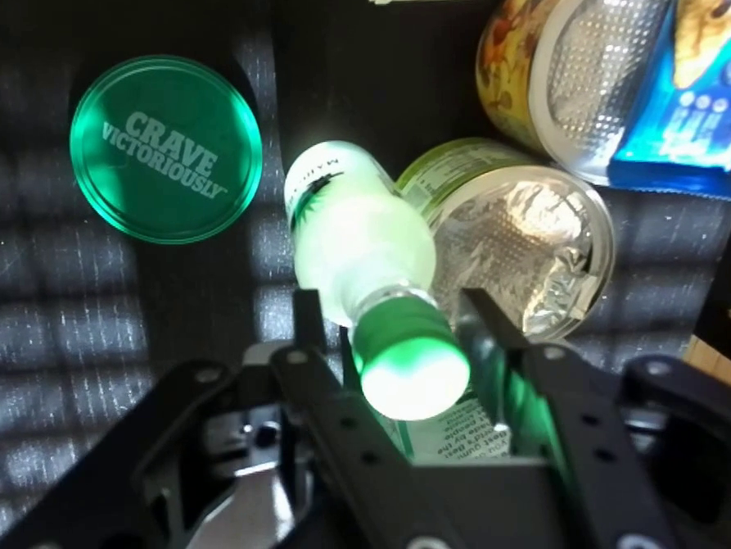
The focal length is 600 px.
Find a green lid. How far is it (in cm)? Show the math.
Pixel: (167, 154)
Endpoints: (70, 149), (261, 149)
Span in pixels = 261 - 70 = 191 px
Actual span: about 8.7 cm
Distance from the camera = focal length * actual span / span in pixels = 600 * 8.7 / 191 = 27.3 cm
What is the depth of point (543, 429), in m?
0.102
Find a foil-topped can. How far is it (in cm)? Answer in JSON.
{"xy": [570, 35], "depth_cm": 21.0}
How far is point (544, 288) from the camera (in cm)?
25.0
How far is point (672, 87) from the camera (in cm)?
20.5
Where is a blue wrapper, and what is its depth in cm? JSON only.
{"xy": [691, 113], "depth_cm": 21.0}
